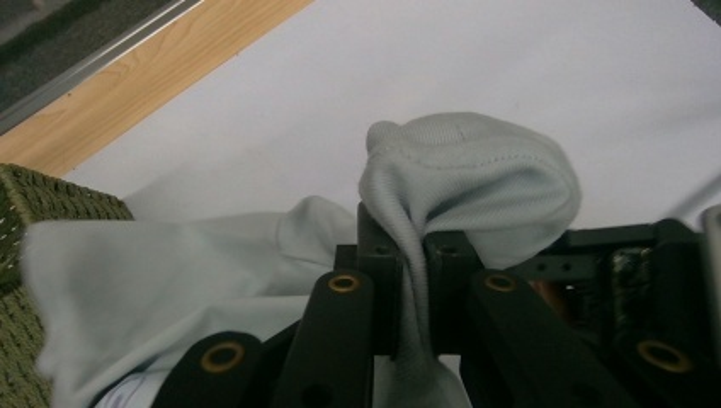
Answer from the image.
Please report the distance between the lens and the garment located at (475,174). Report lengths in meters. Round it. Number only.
0.09
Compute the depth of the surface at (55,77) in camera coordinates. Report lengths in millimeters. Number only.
1199
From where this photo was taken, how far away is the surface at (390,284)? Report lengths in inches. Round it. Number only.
3
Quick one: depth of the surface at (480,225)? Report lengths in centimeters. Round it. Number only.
10
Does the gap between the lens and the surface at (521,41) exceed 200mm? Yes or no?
Yes
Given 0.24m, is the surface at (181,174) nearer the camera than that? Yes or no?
No
